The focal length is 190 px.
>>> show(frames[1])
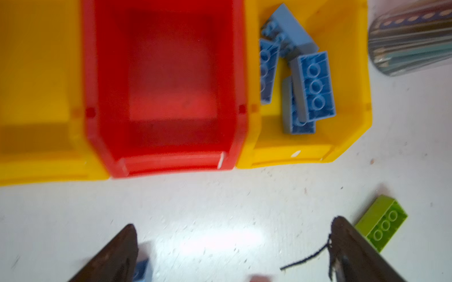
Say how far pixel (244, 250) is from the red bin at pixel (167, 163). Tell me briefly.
Roughly 5.9 inches in a straight line.
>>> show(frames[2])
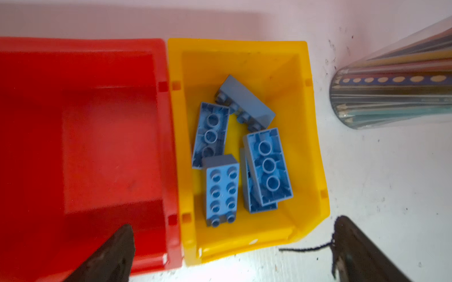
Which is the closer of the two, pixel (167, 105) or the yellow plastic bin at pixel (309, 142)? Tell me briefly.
Going with pixel (167, 105).
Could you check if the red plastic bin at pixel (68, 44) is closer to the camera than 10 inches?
Yes
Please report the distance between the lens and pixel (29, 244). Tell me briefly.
Around 5.5 inches.
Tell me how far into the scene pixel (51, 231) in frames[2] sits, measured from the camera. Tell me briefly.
Its depth is about 6.5 inches.
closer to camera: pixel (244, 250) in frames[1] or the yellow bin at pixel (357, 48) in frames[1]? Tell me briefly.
The yellow bin at pixel (357, 48) in frames[1] is closer.
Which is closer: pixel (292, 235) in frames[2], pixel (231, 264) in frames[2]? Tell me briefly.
It looks like pixel (292, 235) in frames[2] is nearer.
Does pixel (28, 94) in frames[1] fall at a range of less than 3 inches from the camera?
No
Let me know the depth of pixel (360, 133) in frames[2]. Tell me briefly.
Roughly 10.7 inches.
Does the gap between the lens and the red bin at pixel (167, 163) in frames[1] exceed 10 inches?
No
